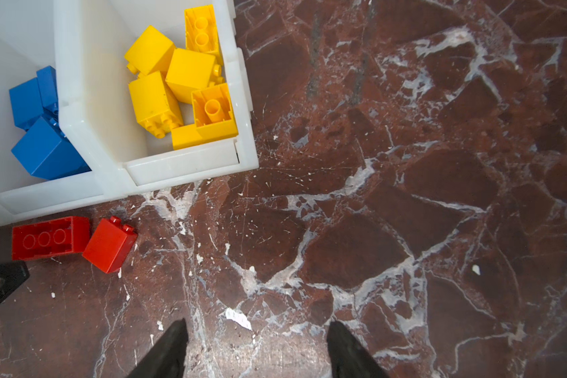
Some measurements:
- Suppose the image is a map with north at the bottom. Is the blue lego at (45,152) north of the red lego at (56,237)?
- No.
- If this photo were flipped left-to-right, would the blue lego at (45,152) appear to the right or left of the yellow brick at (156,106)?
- Right.
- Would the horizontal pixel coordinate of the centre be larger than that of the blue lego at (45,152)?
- Yes.
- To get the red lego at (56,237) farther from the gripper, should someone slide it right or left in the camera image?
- Left.
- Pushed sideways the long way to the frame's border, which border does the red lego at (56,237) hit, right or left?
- Right.
